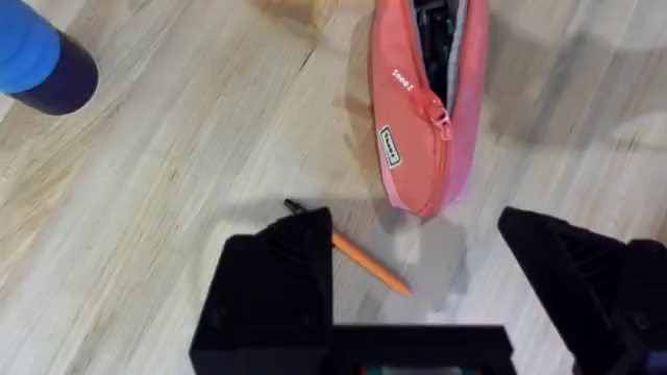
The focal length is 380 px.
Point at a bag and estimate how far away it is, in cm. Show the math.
Location: (429, 36)
Opposite edges: (374, 108), (479, 108)
Span in pixels = 479 - 374 = 105 px
True span ≈ 9.0 cm
Depth = focal length × true span / span in pixels = 380 × 9.0 / 105 = 32.6 cm
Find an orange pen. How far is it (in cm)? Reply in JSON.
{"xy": [346, 246], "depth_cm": 35.8}
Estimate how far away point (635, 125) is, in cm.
39.3
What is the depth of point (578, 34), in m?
0.405
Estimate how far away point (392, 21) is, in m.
0.323
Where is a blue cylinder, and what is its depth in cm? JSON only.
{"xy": [47, 66], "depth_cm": 31.8}
